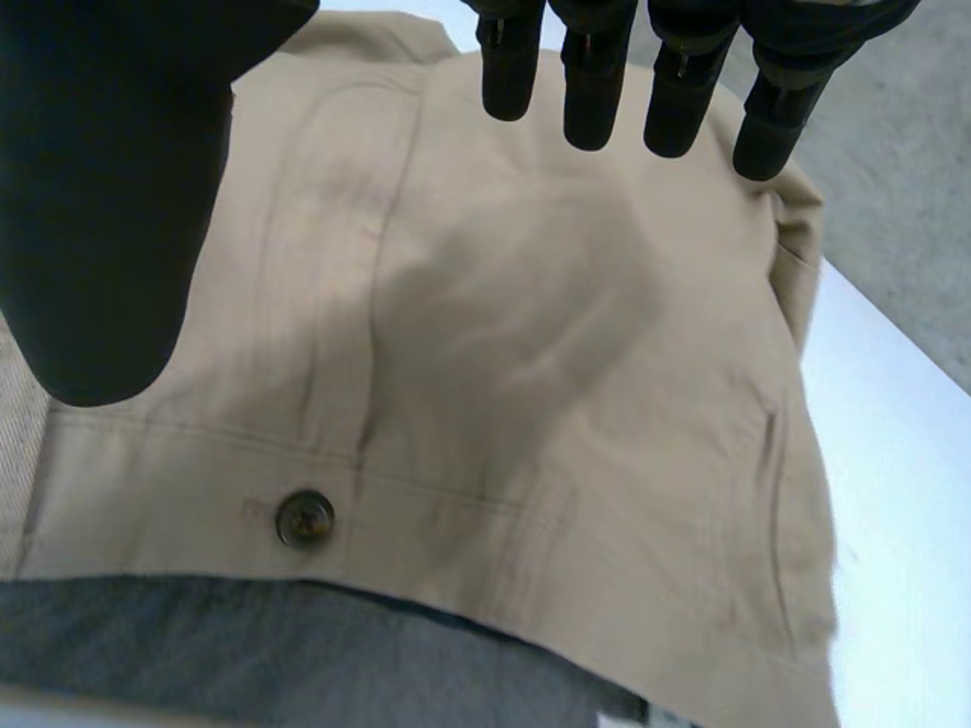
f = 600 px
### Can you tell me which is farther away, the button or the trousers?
The trousers, I'd say.

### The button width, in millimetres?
Close to 17 mm.

